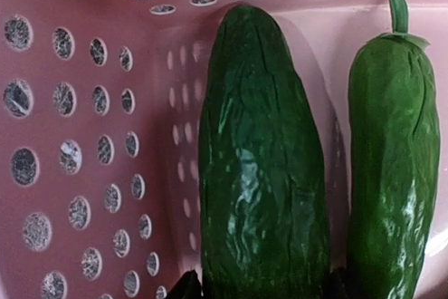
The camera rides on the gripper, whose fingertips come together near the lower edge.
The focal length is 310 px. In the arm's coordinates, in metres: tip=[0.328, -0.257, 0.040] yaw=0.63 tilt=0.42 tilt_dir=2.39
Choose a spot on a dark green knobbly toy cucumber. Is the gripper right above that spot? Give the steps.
Dark green knobbly toy cucumber: at (264, 220)
Going straight down, the gripper lands at: (265, 284)
Offset right in the picture ≈ 0.001 m
Offset up in the picture ≈ 0.029 m
Picture right, in the arm's axes = (cos(yaw), sin(yaw)) = (cos(0.63), sin(0.63)) = (0.808, 0.589)
Picture up, in the arm's axes = (-sin(yaw), cos(yaw)) = (-0.589, 0.808)
Move = offset right × picture right + offset up × picture up = 0.001 × (0.808, 0.589) + 0.029 × (-0.589, 0.808) = (-0.016, 0.024) m
New position = tip + move = (0.328, -0.257) + (-0.016, 0.024) = (0.312, -0.233) m
Length of the move = √((-0.016)² + 0.024²) = 0.029 m
Lined up (within 0.02 m)? 0.029 ≥ 0.02, so no
